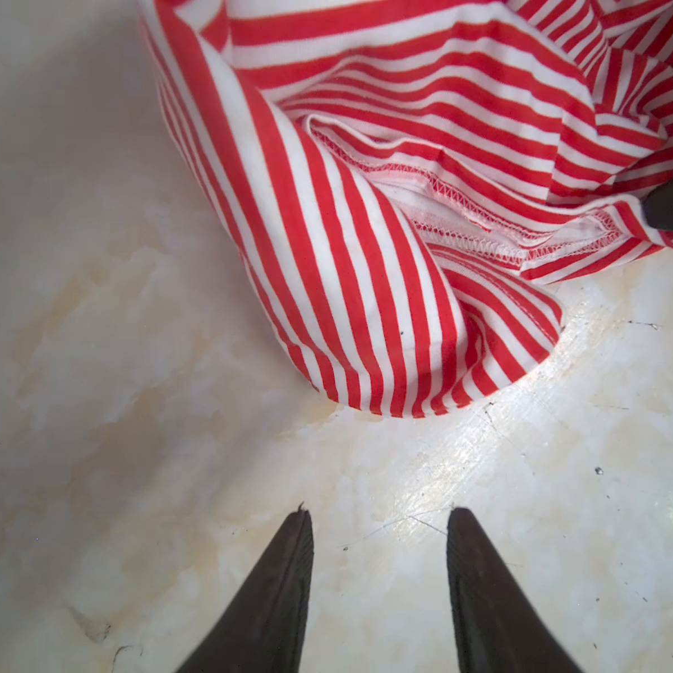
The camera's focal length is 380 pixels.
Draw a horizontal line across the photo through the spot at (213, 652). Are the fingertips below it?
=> No.
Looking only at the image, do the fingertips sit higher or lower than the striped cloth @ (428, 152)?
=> Lower.
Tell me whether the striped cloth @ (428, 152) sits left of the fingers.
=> No.
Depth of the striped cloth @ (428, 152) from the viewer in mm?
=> 158
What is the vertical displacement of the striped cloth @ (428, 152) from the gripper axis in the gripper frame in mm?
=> 78 up
